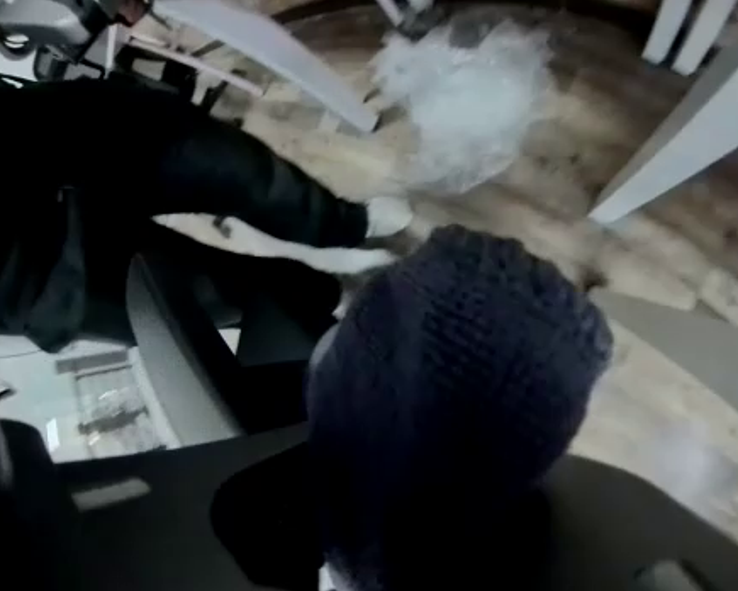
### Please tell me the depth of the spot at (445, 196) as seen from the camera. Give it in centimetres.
67.4 cm

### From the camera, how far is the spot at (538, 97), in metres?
0.453 m

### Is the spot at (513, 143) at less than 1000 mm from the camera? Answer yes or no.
yes

